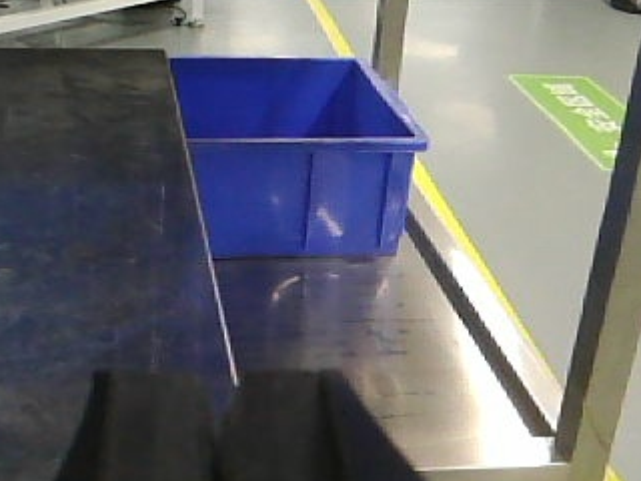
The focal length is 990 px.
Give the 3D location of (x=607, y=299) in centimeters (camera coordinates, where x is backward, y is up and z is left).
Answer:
(-85.9, -4.7, -23.5)

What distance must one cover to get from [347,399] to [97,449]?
2.8 cm

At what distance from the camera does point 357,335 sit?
1.09m

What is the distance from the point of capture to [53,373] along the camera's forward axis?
35.1 cm

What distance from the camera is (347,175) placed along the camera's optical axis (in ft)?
3.91

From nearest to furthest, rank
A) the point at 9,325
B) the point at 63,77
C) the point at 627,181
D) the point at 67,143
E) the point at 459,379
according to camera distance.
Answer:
1. the point at 9,325
2. the point at 67,143
3. the point at 63,77
4. the point at 627,181
5. the point at 459,379

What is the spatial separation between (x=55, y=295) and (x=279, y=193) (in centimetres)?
79.6

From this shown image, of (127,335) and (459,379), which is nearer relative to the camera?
(127,335)

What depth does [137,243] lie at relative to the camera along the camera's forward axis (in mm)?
443

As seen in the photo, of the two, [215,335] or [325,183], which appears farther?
[325,183]

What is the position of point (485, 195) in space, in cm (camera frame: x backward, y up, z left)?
(-209.3, 9.5, -33.8)

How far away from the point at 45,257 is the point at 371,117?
91.1cm

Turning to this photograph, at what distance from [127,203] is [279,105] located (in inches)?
36.37

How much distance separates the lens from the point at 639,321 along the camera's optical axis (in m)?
0.87

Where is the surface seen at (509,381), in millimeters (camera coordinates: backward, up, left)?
(-1027, -139, -186)

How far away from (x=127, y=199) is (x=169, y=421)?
0.39 metres

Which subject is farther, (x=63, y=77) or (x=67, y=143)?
(x=63, y=77)

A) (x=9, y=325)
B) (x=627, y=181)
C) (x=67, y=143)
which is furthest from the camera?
(x=627, y=181)

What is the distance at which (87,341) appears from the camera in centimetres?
37.1

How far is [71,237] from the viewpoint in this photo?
0.44 metres

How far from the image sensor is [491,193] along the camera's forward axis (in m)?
2.10

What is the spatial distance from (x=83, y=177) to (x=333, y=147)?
0.69 metres

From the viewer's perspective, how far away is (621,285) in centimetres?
85.4
